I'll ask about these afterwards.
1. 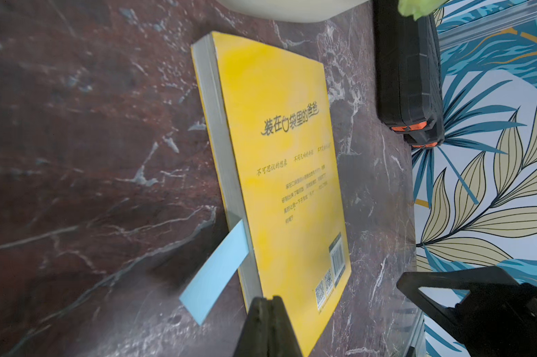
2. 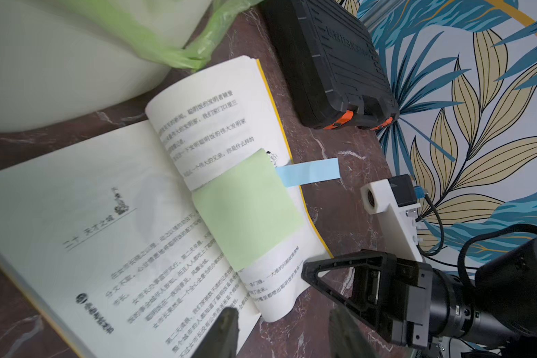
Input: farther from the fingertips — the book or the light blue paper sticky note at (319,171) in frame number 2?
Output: the book
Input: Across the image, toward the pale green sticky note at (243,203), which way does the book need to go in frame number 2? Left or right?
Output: right
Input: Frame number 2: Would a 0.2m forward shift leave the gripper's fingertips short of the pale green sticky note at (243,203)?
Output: nope
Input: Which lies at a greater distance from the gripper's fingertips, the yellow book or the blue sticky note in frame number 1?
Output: the yellow book
